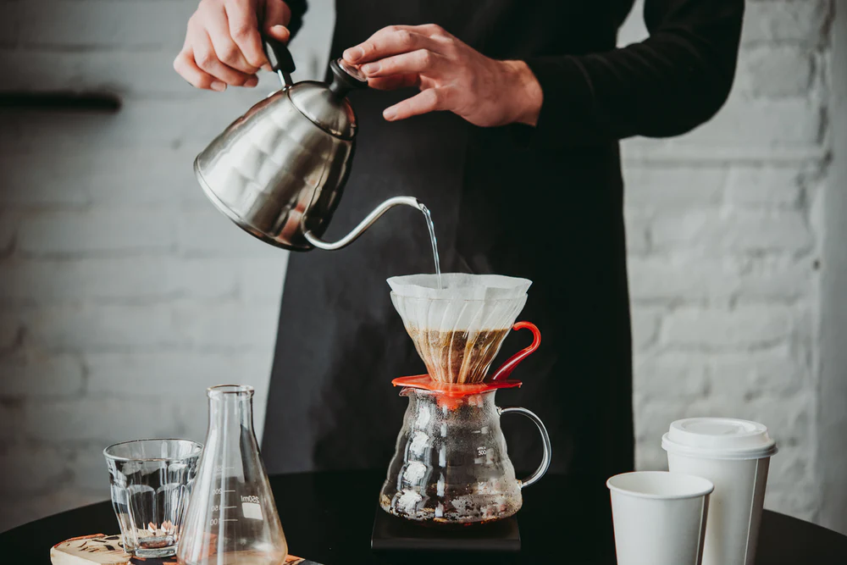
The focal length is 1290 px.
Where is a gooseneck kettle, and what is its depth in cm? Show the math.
Pixel: (289, 161)
Opposite edges: (258, 237), (333, 61)
Size in pixels = sqrt((333 - 258)^2 + (237 - 61)^2) = 191 px
True size ≈ 17.0 cm
Depth = focal length * true size / size in pixels = 1290 * 17.0 / 191 = 114.8 cm
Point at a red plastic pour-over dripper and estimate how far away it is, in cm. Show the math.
Pixel: (486, 383)
Opposite edges: (395, 384), (540, 344)
Size in pixels = sqrt((540 - 395)^2 + (384 - 344)^2) = 150 px
True size ≈ 12.3 cm
Depth = focal length * true size / size in pixels = 1290 * 12.3 / 150 = 105.8 cm
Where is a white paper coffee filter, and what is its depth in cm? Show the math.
Pixel: (459, 286)
Opposite edges: (388, 283), (528, 286)
Size in pixels = sqrt((528 - 388)^2 + (286 - 283)^2) = 140 px
True size ≈ 11.5 cm
Depth = focal length * true size / size in pixels = 1290 * 11.5 / 140 = 106.0 cm
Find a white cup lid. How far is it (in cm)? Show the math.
Pixel: (718, 439)
Opposite edges: (661, 436), (775, 442)
Size in pixels = sqrt((775 - 661)^2 + (442 - 436)^2) = 114 px
True size ≈ 8.6 cm
Depth = focal length * true size / size in pixels = 1290 * 8.6 / 114 = 97.3 cm
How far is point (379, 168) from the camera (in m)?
1.472
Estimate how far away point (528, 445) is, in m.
1.450
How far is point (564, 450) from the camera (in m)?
1.486
